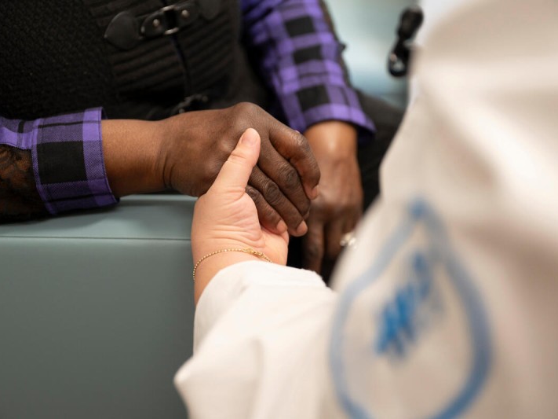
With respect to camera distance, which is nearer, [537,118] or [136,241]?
[537,118]

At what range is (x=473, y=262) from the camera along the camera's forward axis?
0.24 meters

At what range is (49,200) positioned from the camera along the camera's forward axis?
0.63 meters

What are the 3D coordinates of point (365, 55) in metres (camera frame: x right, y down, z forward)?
(0.22, -0.39, 1.39)

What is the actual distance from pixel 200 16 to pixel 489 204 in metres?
0.57

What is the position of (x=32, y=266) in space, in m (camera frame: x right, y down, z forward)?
(-0.28, 0.06, 0.61)

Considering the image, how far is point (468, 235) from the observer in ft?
0.80

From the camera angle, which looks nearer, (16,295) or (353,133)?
(16,295)

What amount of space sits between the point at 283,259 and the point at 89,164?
0.25 metres

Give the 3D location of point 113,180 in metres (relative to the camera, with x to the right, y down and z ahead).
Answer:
(-0.20, -0.03, 0.64)

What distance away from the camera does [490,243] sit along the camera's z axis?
238 mm

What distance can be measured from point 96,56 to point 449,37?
1.68ft

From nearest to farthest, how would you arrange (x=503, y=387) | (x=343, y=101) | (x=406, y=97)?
1. (x=503, y=387)
2. (x=343, y=101)
3. (x=406, y=97)

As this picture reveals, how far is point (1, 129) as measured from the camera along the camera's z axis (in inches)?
24.3

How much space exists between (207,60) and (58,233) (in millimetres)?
309

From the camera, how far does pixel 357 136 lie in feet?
2.93

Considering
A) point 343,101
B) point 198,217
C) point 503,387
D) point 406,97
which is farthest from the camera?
point 406,97

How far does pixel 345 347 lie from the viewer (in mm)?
286

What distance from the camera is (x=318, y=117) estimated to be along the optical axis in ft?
2.74

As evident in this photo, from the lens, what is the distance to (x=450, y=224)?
0.82ft

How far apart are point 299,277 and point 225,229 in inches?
5.5

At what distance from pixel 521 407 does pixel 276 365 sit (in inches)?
5.6

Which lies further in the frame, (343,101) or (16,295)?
(343,101)
